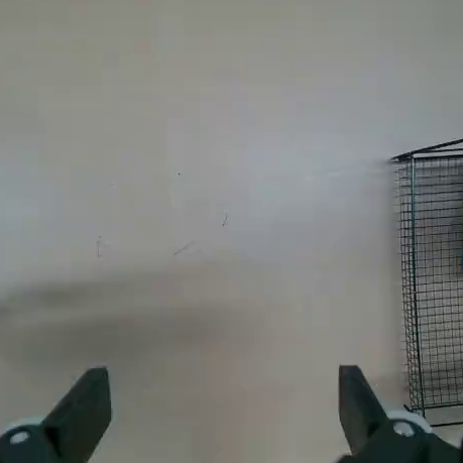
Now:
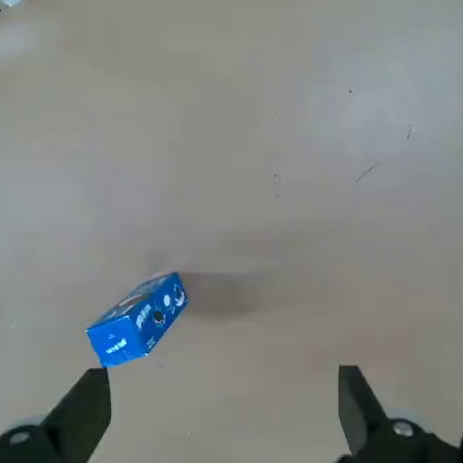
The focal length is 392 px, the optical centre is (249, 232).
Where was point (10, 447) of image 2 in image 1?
on the gripper
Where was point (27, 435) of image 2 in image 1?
on the gripper
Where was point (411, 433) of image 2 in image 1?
on the gripper
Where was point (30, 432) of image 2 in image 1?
on the gripper
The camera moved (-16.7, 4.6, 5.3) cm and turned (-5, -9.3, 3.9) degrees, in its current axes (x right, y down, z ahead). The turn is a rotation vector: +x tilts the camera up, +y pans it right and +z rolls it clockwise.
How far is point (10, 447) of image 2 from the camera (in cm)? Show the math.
In image 1: it moves with the camera, so can't triangulate
Estimated depth ≈ 9.4 cm
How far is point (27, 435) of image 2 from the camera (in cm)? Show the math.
In image 1: it moves with the camera, so can't triangulate
Estimated depth ≈ 9.8 cm
